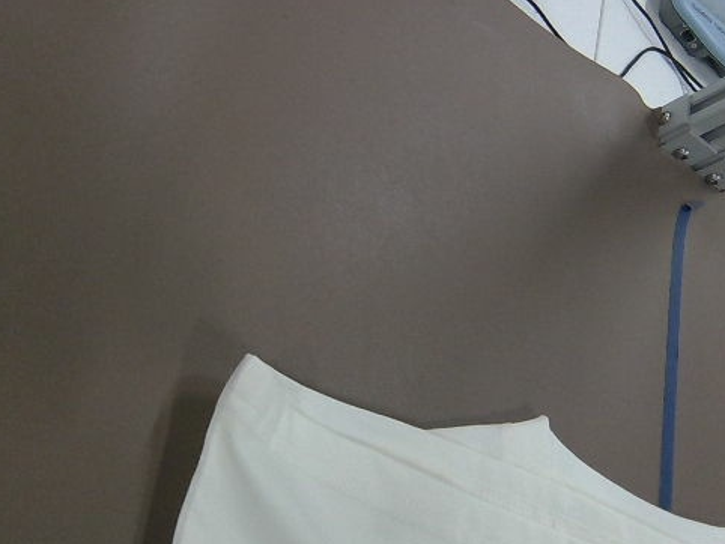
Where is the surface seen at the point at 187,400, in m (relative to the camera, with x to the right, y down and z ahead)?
(-0.062, 0.045, 0.248)

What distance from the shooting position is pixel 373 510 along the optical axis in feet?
0.899

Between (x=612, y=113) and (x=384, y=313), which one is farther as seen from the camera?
(x=612, y=113)

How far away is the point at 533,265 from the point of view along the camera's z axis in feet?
1.195

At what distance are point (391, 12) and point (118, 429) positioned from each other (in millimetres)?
249

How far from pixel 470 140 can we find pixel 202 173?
15.3 cm

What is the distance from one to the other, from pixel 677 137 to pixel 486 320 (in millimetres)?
207

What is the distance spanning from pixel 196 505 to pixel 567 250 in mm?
239

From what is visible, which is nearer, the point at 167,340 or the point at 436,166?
the point at 167,340

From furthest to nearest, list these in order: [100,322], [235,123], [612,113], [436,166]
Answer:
[612,113]
[436,166]
[235,123]
[100,322]

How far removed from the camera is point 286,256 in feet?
0.943

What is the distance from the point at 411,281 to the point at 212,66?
0.128 metres

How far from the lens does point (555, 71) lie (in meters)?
0.423

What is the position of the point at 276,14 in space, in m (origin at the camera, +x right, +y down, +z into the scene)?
(-0.040, -0.121, 0.322)

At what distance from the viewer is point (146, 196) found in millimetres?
262

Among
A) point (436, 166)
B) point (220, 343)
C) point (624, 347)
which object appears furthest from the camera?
point (624, 347)

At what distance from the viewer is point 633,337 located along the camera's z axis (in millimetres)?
389

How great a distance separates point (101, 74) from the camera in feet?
0.875

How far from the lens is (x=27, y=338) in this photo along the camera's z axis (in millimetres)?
227

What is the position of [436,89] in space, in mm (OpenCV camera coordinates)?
(39, -96, 365)

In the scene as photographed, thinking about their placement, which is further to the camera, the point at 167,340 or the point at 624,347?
the point at 624,347

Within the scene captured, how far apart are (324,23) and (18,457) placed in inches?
9.15

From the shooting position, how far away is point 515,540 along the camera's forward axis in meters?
0.306
